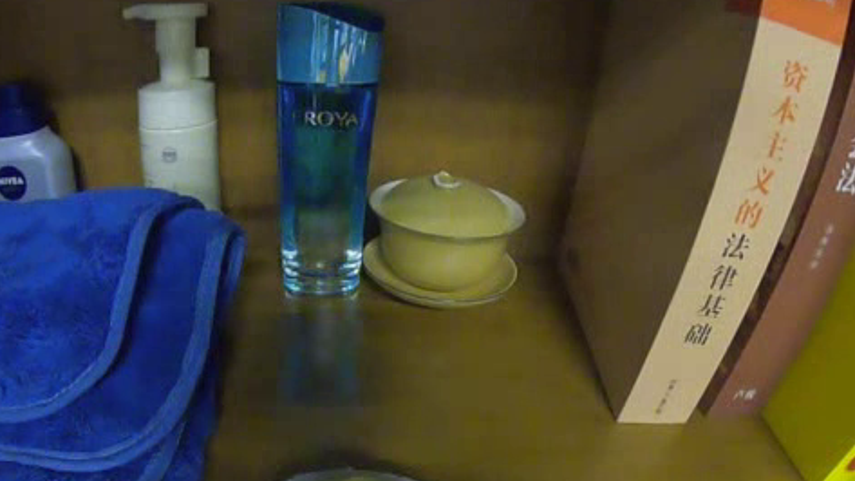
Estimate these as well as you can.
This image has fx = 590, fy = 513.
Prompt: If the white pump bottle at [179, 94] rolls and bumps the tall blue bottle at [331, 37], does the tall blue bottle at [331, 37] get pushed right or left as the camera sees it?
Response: right

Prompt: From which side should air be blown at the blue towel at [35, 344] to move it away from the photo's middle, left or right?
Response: right

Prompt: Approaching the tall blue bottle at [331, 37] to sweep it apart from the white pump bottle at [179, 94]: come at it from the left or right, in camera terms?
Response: left

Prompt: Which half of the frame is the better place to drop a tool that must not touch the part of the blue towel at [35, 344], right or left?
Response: right

